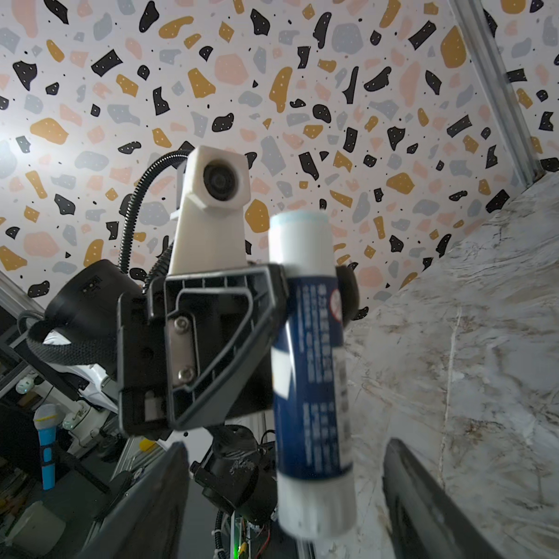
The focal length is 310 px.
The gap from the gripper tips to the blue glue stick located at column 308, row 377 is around 23 mm.
